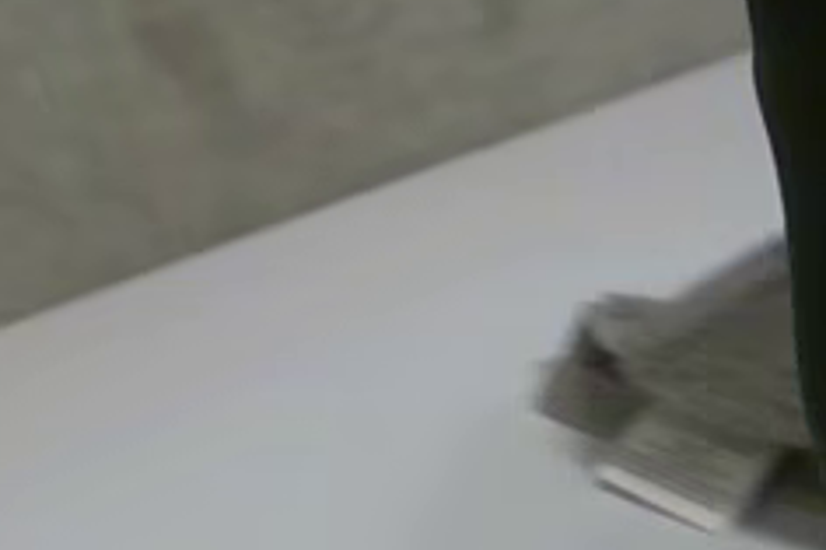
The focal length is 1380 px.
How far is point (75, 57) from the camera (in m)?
0.678
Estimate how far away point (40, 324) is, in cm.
68.7
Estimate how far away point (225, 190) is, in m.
0.725
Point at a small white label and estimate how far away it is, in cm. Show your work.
Pixel: (698, 474)
Endpoints: (612, 442), (756, 496)
Span in pixels = √((756 - 612)² + (496 - 442)²) = 154 px
Actual span ≈ 4.8 cm
Depth = focal length × actual span / span in pixels = 1380 × 4.8 / 154 = 43.0 cm
